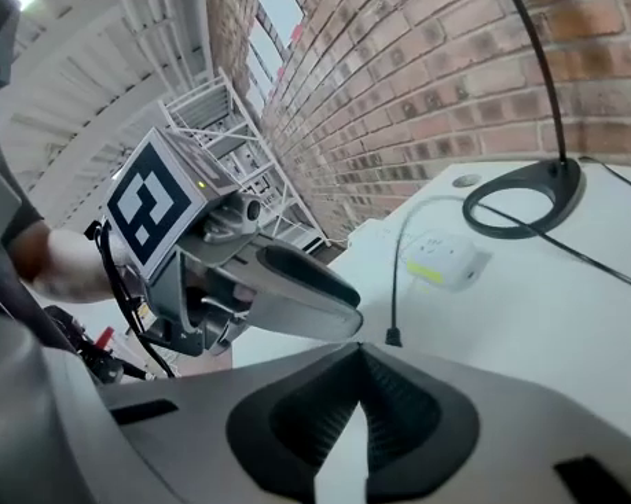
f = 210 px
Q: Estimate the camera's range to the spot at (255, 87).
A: 113.4 centimeters
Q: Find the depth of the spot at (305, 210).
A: 193.8 centimeters
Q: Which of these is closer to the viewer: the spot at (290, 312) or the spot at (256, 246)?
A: the spot at (290, 312)
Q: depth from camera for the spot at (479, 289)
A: 15.9 centimeters
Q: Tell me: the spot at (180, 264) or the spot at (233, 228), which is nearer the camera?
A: the spot at (180, 264)
